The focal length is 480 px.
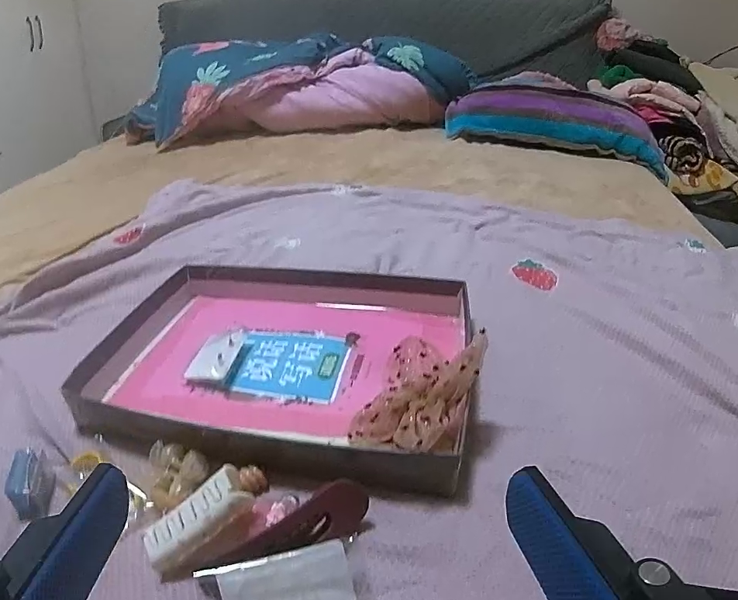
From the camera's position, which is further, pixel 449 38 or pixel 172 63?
pixel 449 38

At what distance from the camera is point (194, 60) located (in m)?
1.317

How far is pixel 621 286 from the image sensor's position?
512mm

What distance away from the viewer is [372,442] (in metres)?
0.304

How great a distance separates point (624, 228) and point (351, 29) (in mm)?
1724

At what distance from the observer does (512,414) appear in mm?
346

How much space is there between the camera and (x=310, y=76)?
4.369 ft

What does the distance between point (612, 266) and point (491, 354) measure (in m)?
0.274

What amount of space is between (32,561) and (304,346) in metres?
0.361

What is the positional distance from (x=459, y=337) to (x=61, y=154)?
9.292ft

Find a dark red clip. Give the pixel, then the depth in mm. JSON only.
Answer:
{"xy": [314, 518], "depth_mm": 243}

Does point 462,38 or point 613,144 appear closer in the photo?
point 613,144

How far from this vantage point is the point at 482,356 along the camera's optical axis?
309mm

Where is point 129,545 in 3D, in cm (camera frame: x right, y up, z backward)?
(-14.7, -15.2, -24.0)

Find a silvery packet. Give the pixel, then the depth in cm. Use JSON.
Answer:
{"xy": [287, 587], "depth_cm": 21.1}

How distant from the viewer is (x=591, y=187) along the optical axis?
0.892 m

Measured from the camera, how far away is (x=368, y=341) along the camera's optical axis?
0.430 m

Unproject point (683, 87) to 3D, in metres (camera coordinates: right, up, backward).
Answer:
(1.215, 0.826, -1.390)

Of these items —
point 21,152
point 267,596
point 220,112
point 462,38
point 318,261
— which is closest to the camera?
point 267,596
